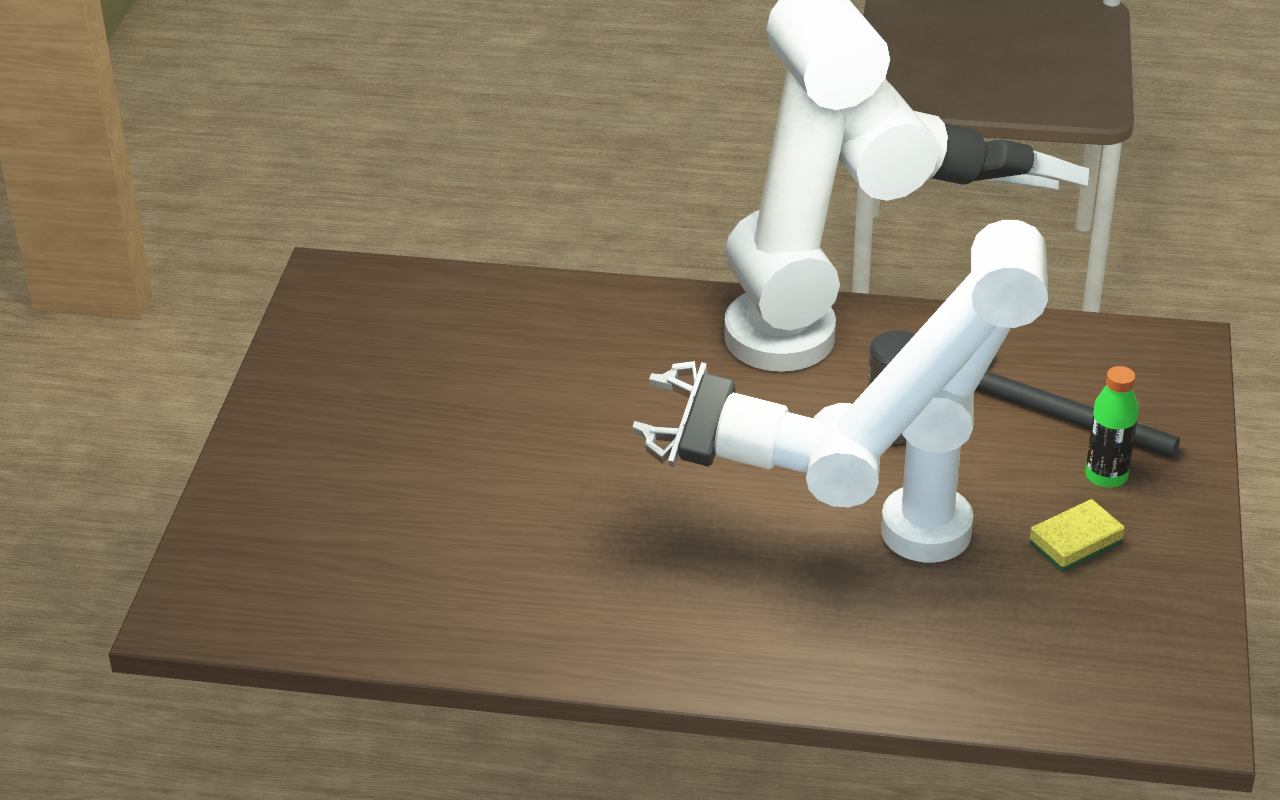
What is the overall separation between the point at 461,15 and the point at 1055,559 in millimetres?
2654

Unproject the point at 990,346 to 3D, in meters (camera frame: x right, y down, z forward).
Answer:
(0.355, -0.054, 2.425)

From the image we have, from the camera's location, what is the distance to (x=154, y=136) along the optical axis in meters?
4.58

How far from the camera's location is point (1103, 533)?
2590 millimetres

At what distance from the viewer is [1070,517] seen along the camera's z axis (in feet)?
8.57

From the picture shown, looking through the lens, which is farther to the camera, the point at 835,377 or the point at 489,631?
the point at 835,377

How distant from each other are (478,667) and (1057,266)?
2.02m

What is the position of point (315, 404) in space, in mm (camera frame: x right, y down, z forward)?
(-382, 5, 2819)

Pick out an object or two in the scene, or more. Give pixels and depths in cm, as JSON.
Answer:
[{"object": "bottle", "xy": [1113, 430], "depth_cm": 263.4}]

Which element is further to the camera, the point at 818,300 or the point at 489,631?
the point at 818,300

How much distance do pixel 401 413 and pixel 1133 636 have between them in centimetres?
88.1

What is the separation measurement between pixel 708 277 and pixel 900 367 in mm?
1780

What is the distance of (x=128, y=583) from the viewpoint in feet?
11.88

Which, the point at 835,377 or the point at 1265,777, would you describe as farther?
the point at 1265,777

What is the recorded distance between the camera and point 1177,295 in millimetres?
4144

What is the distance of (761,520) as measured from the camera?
104.37 inches

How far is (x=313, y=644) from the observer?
2.51 meters

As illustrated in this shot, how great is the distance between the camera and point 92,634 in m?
3.54
